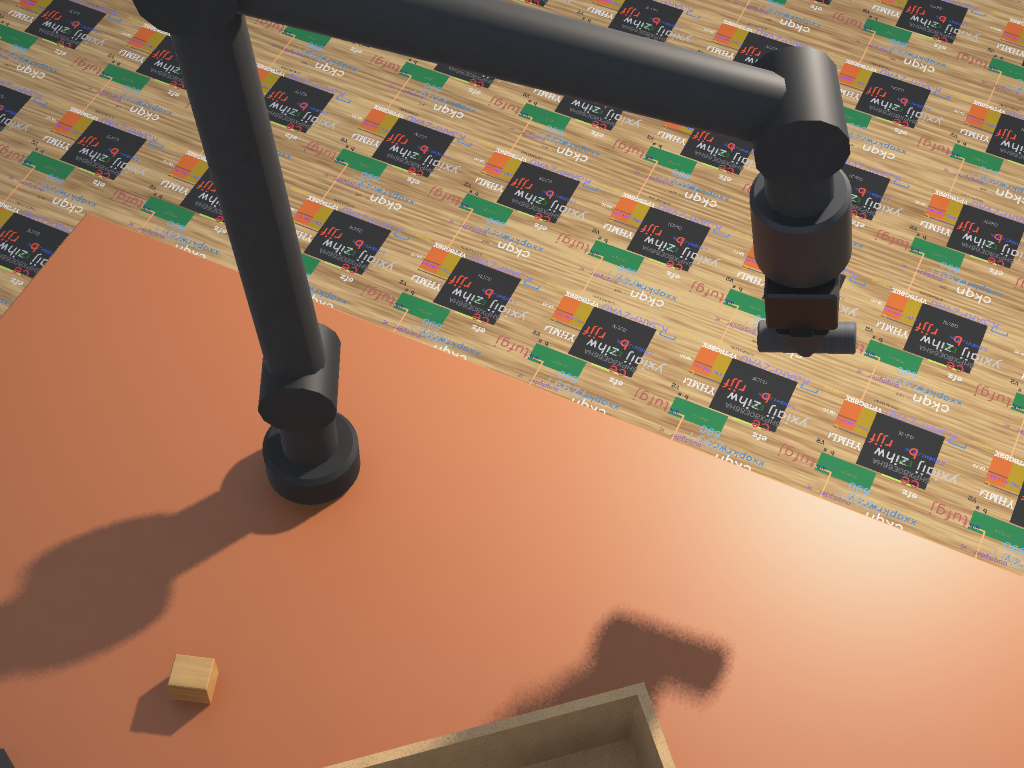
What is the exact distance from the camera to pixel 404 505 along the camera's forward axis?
1.313 meters

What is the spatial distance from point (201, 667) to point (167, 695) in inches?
1.47

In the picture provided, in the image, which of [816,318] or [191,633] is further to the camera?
[191,633]

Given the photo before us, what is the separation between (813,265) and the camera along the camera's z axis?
108.0 centimetres

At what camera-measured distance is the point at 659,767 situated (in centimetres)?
112.3

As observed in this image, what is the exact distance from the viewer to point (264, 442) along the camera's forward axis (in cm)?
130.7

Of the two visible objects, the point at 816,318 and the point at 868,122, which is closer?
the point at 816,318

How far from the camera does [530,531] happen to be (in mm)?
1301

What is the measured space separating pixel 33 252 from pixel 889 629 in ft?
5.076

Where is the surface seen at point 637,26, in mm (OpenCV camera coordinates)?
(202, -575, 2697)

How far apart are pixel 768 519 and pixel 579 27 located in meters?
0.497

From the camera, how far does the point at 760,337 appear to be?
1.196 metres

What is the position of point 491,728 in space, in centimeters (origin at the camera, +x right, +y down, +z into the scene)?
(-1.4, 23.1, 112.5)

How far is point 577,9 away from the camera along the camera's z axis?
2.718 meters

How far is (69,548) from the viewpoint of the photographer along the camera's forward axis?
50.64 inches

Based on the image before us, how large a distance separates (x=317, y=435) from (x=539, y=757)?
0.291m

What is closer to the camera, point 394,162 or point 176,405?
point 176,405
